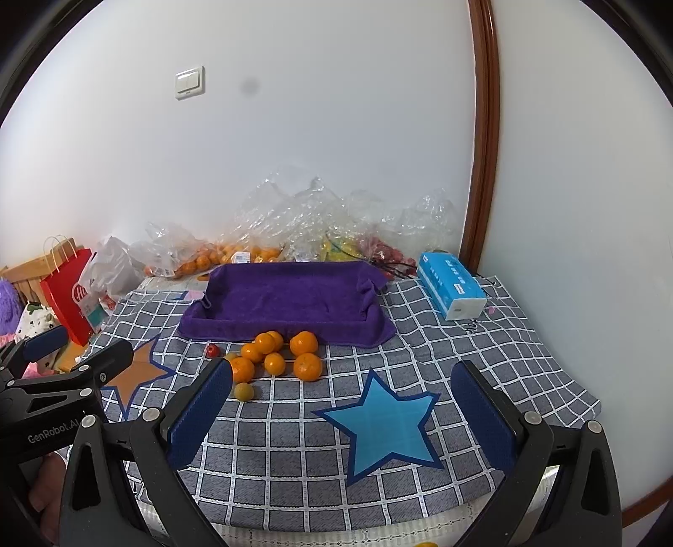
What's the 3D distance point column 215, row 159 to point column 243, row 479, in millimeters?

Roughly 692 millimeters in a straight line.

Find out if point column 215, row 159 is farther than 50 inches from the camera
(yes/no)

no

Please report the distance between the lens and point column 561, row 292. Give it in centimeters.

Estimated at 40 centimeters.

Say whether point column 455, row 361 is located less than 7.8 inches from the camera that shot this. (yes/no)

no

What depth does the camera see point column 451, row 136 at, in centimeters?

The camera is 58 centimeters from point column 451, row 136.

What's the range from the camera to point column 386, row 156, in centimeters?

Somewhere near 61 centimeters.

